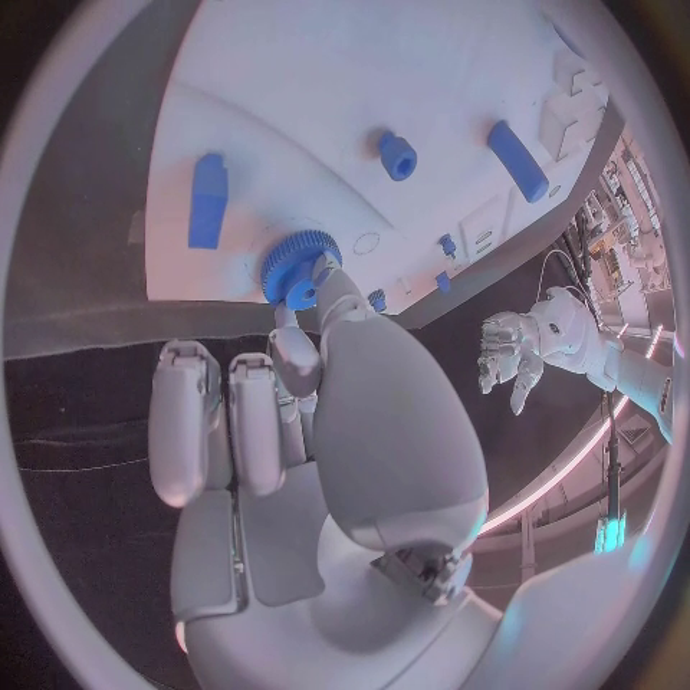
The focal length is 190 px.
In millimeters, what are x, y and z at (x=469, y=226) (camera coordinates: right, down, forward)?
(133, -97, 157)

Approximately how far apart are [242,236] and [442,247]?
0.205 metres

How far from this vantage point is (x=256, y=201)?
8.0cm

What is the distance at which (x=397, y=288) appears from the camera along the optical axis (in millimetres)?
256

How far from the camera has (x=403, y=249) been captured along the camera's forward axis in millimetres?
172

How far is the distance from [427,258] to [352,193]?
0.147 meters

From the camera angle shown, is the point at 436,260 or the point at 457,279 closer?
the point at 436,260

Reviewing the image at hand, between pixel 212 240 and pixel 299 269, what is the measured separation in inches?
2.44

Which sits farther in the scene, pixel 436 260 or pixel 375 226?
pixel 436 260

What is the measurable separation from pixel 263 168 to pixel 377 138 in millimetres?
49

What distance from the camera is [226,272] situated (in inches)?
4.40

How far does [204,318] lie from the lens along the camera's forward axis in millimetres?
150

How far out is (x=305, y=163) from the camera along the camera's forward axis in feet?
0.239

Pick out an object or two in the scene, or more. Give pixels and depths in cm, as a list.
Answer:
- blue gear [295,265]: 11.7 cm

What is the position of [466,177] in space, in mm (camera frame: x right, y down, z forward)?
(86, -90, 95)

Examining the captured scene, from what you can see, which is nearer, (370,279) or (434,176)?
(434,176)

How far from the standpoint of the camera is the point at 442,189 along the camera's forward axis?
0.336 ft

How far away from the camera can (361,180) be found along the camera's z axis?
0.260 feet
